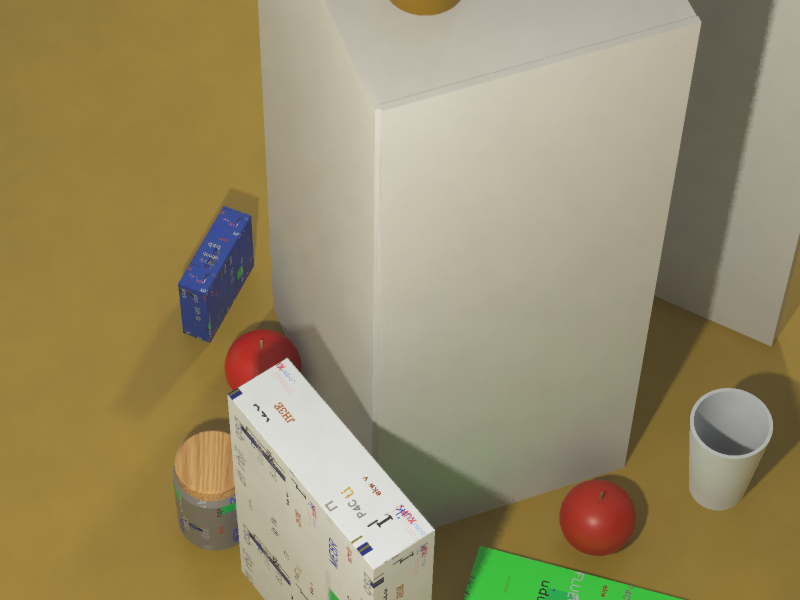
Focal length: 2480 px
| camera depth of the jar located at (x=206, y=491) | 1.95m |
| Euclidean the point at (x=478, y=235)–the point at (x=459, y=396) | 0.21m |
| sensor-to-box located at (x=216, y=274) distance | 2.09m |
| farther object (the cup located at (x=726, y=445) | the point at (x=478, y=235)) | the cup located at (x=726, y=445) |
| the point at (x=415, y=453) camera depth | 1.93m |
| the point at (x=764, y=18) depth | 1.84m |
